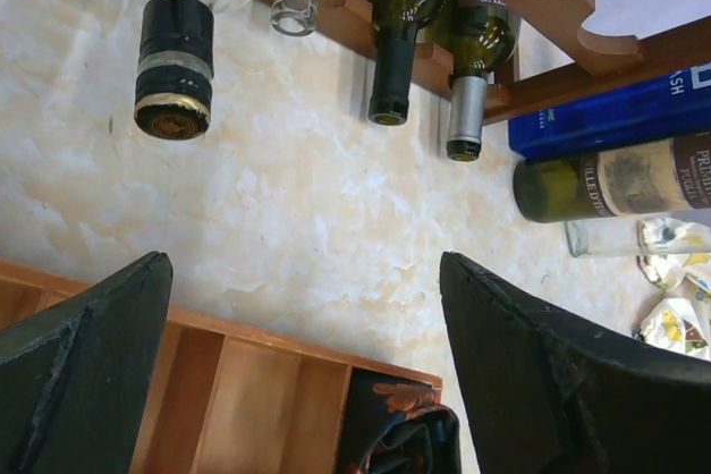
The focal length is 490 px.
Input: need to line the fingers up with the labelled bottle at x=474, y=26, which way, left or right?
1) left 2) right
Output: 2
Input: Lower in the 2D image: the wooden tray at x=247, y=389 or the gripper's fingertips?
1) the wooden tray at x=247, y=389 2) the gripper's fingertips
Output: 1
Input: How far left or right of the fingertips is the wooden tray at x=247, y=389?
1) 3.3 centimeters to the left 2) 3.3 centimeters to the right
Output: 1
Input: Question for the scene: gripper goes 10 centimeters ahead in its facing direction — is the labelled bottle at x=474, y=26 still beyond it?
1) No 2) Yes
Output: 2
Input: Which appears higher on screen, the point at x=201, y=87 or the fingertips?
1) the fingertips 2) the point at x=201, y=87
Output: 2
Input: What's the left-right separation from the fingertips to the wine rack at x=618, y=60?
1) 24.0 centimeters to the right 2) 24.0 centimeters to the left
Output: 1
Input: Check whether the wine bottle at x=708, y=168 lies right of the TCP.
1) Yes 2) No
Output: 1
